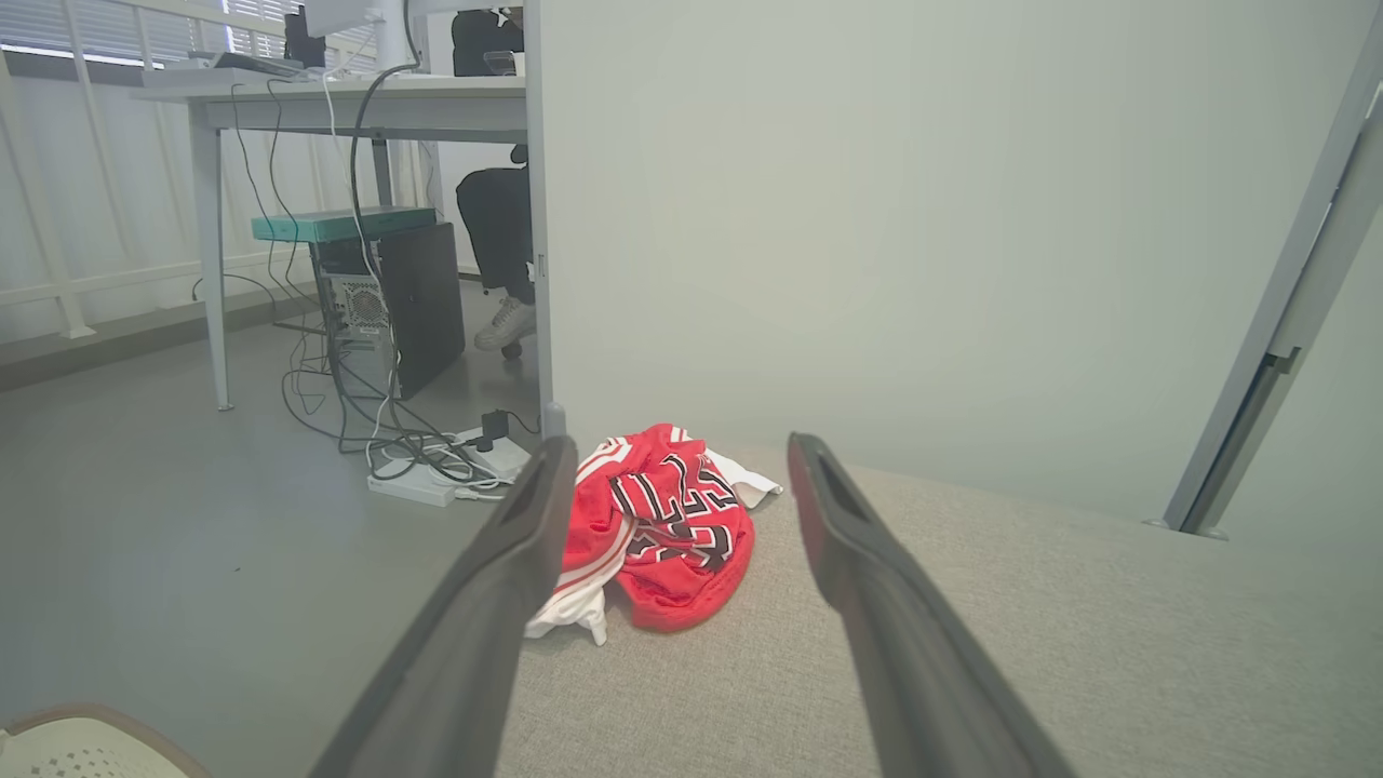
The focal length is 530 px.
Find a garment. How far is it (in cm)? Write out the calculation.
Pixel: (492, 192)
Endpoints: (492, 168), (497, 287)
Span in pixels = √((497 - 492)² + (287 - 168)²) = 119 px
Actual span ≈ 36.2 cm
Depth = focal length · actual span / span in pixels = 530 · 36.2 / 119 = 161.2 cm
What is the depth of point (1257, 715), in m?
0.275
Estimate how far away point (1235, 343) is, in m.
0.621
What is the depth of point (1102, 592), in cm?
37.1
